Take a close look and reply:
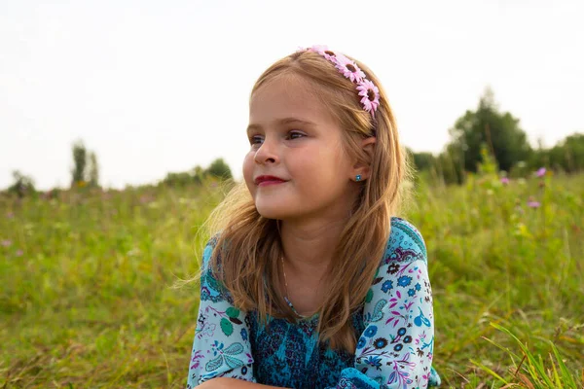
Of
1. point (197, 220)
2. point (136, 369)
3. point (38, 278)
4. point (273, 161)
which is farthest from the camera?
point (197, 220)

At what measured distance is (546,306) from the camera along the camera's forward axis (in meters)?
3.06

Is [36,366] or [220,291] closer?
[220,291]

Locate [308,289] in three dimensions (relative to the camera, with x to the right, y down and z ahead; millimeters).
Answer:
(56, 330, 1877)

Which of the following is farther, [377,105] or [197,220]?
[197,220]

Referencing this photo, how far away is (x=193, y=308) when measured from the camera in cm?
352

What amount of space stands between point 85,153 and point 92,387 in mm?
14382

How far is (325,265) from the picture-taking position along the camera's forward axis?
1.87 meters

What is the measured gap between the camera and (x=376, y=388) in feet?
5.01

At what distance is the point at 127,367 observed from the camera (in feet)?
8.04

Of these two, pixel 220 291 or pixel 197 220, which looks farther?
pixel 197 220

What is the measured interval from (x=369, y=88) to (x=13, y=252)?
5012 mm

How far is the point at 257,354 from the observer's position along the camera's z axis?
6.31ft

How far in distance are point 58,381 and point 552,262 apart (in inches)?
118

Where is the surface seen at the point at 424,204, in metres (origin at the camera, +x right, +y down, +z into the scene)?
(1.22, 0.09, 4.94)

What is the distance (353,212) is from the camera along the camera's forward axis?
1886 millimetres

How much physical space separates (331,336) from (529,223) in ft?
9.95

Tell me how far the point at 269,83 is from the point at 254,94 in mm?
68

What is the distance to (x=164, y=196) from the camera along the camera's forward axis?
760 cm

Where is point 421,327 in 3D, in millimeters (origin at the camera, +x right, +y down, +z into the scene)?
(393, 401, 1630)

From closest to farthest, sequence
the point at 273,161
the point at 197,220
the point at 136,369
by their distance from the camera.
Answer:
the point at 273,161
the point at 136,369
the point at 197,220

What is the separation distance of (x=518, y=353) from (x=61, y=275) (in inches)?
140

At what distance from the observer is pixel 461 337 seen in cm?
259
